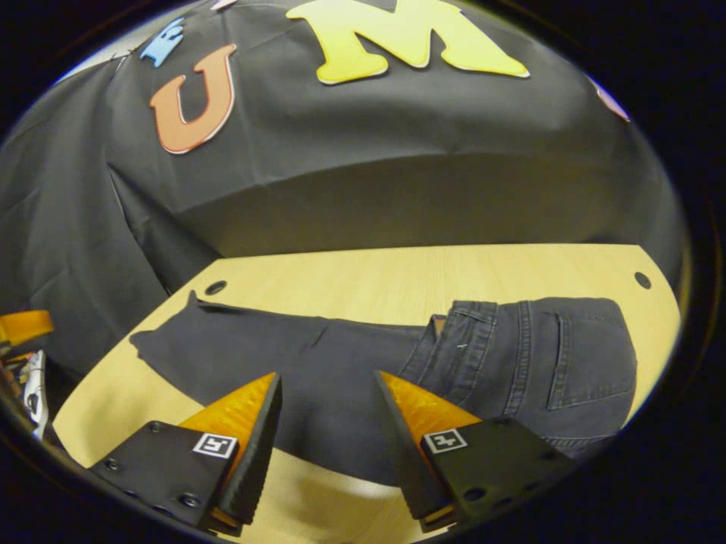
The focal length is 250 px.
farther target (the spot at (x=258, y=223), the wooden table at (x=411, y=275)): the spot at (x=258, y=223)
